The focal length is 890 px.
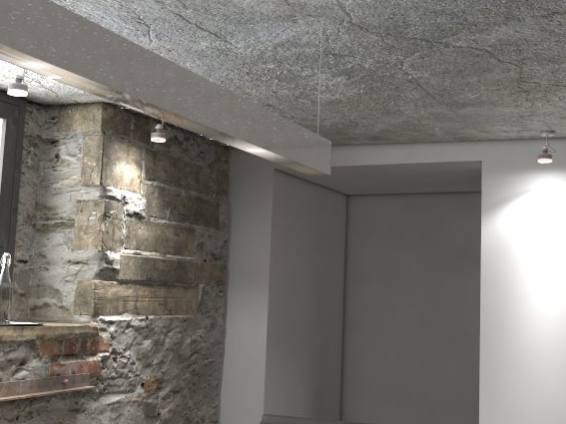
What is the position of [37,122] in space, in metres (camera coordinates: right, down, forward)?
(-1.22, -0.45, 4.46)

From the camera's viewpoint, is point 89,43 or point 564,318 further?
point 564,318

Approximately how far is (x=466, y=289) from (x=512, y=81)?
114 inches

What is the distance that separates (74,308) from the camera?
4.32 meters

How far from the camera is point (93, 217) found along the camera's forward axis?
436 cm

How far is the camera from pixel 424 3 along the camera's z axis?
8.89 feet

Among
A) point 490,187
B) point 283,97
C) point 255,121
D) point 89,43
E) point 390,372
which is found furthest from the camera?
point 390,372

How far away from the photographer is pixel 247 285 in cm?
547

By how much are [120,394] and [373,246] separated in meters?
2.68

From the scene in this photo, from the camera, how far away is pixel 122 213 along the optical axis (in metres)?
4.48

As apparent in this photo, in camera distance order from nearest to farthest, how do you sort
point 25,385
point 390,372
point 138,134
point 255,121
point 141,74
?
point 141,74
point 255,121
point 25,385
point 138,134
point 390,372

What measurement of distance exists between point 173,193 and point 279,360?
4.38 feet

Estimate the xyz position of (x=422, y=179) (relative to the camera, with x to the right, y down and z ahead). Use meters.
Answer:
(0.92, -0.22, 5.76)

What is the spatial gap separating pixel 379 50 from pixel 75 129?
182 centimetres

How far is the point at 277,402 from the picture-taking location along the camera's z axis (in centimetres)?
552

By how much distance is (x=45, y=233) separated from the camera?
14.5 ft

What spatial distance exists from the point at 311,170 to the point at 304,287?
3.24 m

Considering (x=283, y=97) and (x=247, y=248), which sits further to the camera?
(x=247, y=248)

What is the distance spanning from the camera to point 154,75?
1.90 metres

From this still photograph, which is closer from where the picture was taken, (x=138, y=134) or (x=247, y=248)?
(x=138, y=134)

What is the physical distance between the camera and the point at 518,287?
4.81 meters

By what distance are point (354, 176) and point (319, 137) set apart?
9.66ft

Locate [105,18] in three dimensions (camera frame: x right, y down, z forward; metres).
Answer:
(-0.60, -0.66, 3.02)
